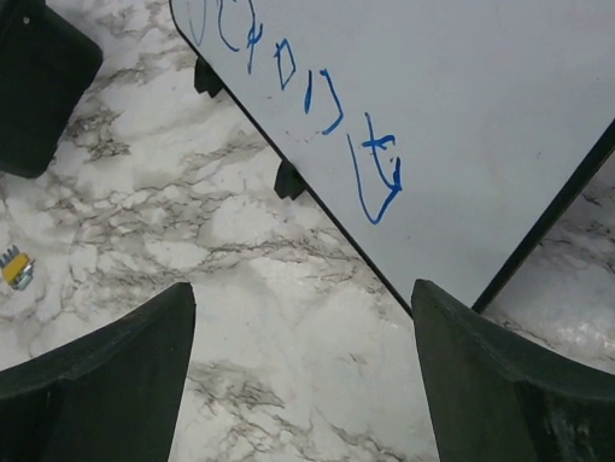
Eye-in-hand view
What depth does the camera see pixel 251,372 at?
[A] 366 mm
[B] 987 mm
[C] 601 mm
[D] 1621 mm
A
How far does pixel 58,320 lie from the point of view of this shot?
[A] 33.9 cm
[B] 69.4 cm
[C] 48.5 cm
C
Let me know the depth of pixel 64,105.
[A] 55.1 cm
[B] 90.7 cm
A
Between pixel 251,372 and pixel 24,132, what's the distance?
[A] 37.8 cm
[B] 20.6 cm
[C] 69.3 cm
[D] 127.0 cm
A
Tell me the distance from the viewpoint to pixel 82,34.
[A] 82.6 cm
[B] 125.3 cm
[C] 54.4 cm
C
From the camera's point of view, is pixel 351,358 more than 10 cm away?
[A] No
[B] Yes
B
